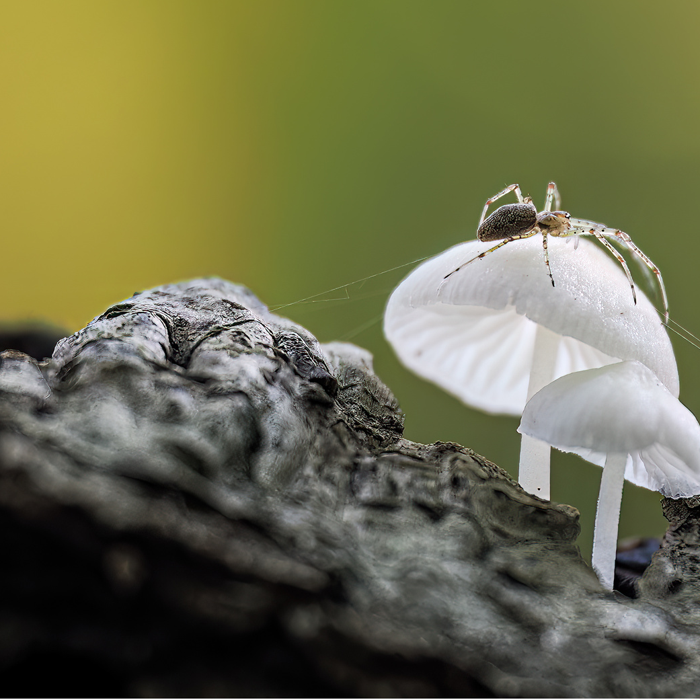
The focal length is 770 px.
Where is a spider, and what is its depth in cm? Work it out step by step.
Position in the image: (552, 226)
Edges: (484, 211), (658, 270)
Span in the image = sqrt((658 - 484)**2 + (270 - 211)**2) = 184 px
Real span ~ 1.1 cm
Distance from the camera = focal length * real span / span in the image = 770 * 1.1 / 184 = 4.6 cm
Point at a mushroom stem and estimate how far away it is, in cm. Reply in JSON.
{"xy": [534, 446], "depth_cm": 4.0}
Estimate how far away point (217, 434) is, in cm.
3.0
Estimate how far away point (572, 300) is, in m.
0.04
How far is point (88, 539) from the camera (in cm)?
2.5
